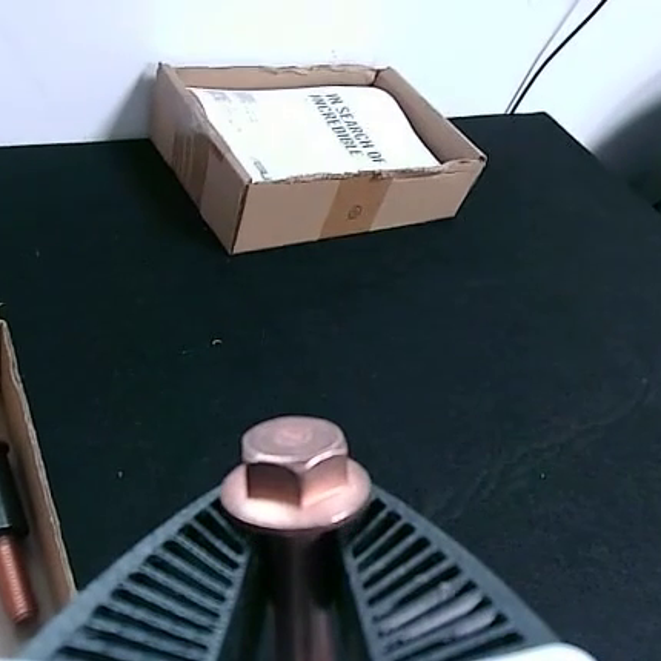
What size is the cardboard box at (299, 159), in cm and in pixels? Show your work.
Real size ≈ 21.1 cm
Edges: (164, 158), (484, 161)
Size in the image = √((484 − 164)² + (161 − 158)²) = 320 px
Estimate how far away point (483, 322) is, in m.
0.44
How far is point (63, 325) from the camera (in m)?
0.34
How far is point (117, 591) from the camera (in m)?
0.09
